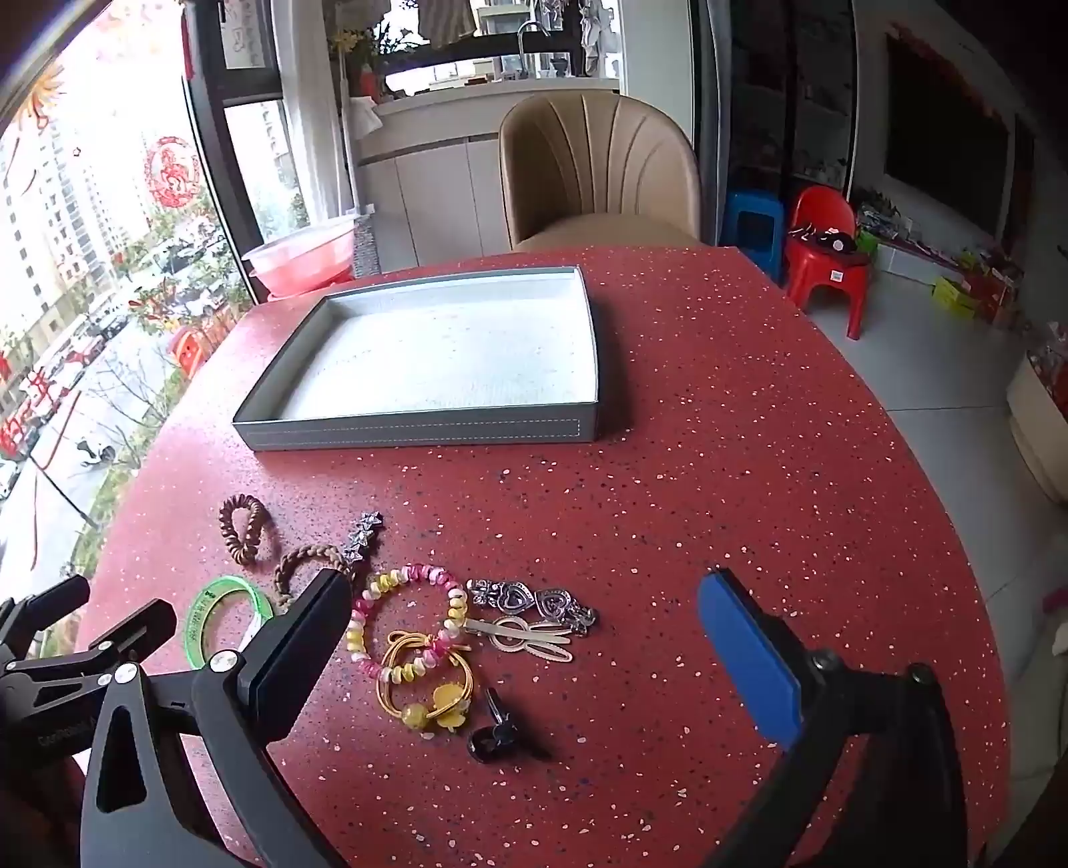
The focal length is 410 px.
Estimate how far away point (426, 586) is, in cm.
21.7
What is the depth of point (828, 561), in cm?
19.6
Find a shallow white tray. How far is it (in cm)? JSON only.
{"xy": [484, 356], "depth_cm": 34.6}
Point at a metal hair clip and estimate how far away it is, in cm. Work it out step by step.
Location: (509, 598)
Endpoints: (466, 584), (596, 618)
Size in pixels = sqrt((596 - 466)**2 + (618 - 584)**2) = 134 px
Physical size ~ 6.7 cm
Depth = focal length * physical size / size in pixels = 410 * 6.7 / 134 = 20.5 cm
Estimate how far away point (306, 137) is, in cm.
105.5
